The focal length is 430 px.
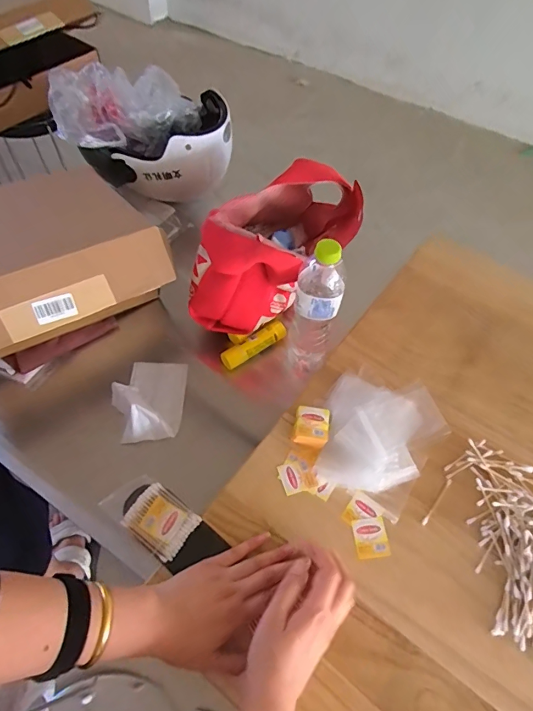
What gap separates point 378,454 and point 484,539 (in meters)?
0.151

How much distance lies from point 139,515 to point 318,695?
26.0cm

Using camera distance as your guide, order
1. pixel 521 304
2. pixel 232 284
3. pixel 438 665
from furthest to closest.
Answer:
pixel 521 304 → pixel 232 284 → pixel 438 665

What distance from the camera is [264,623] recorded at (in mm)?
401

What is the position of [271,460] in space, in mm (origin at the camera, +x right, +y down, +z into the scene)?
(6, 135, 556)

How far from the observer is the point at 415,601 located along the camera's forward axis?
0.475 m

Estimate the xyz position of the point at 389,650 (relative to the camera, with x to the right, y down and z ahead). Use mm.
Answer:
(127, 305, 448)

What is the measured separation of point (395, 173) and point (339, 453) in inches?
72.20

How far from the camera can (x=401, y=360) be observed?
0.658m

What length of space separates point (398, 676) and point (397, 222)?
6.409 feet

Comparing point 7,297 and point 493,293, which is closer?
point 7,297

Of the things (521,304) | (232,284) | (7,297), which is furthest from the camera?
(521,304)

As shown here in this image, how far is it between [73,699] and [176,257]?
2.812ft

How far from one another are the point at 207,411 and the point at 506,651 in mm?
503

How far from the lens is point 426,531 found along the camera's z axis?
1.697 ft

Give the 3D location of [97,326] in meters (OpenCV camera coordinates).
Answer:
(-0.277, -0.047, 0.710)

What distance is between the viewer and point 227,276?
0.621 m

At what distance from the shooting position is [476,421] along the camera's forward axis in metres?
0.609

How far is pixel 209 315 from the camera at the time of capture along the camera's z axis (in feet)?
2.189

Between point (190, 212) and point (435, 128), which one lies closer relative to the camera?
point (190, 212)

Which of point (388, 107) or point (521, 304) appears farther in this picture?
point (388, 107)

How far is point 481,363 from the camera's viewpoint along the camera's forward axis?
0.666 m

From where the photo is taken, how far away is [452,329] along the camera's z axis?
694 millimetres
